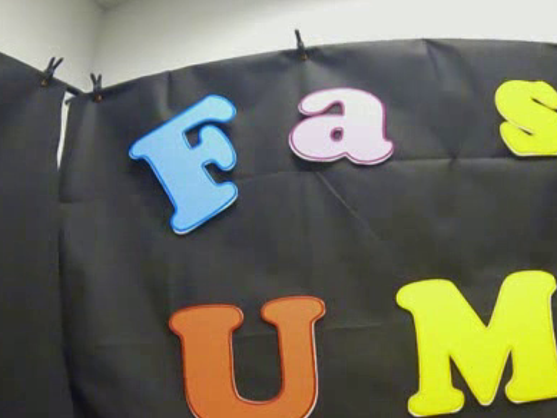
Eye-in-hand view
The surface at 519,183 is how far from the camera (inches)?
33.0 inches
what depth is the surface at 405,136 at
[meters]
0.945 meters
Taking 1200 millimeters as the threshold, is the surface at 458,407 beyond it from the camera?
no
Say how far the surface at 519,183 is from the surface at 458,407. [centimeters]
51.7 centimeters
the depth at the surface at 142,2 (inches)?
58.8 inches
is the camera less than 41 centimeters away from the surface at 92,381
no
